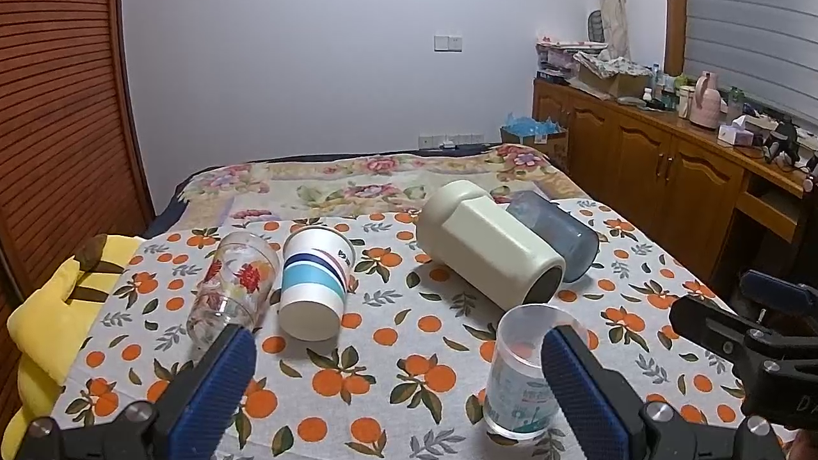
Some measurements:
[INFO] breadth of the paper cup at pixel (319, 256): 0.054m
